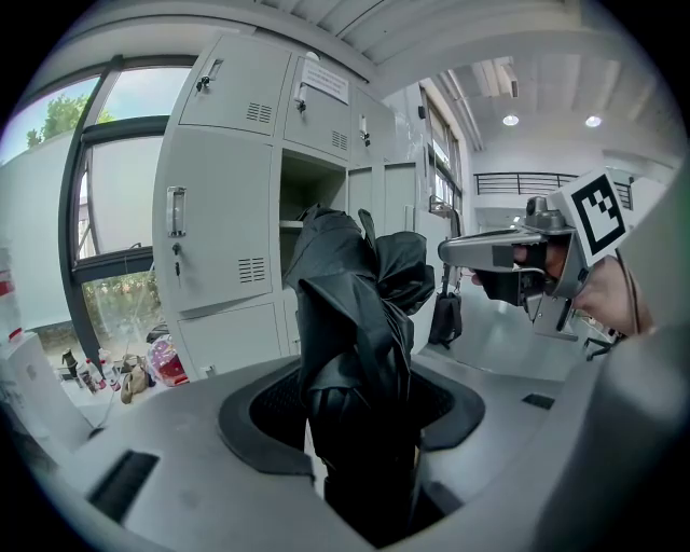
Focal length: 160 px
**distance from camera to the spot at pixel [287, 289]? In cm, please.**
The camera is 46.8 centimeters from the spot at pixel [287, 289].

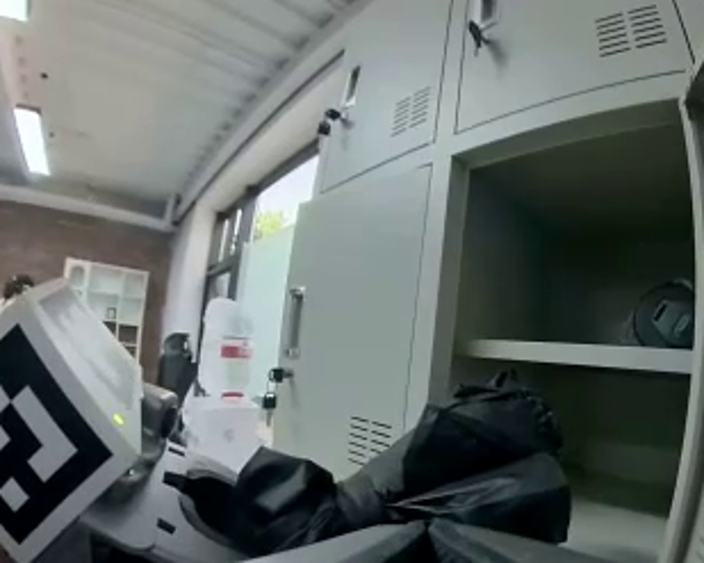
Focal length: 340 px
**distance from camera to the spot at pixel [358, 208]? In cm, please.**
The camera is 48.6 centimeters from the spot at pixel [358, 208].

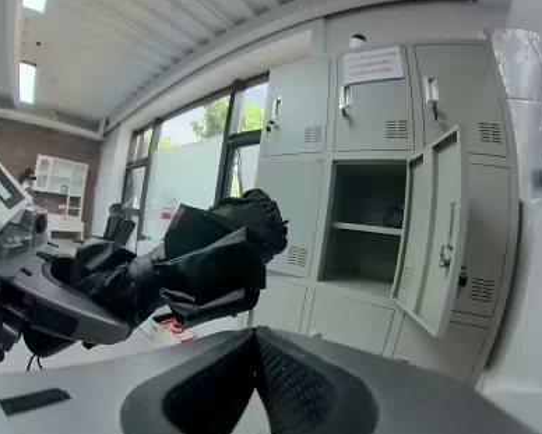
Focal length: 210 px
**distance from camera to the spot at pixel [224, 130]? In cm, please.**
The camera is 214.1 centimeters from the spot at pixel [224, 130].

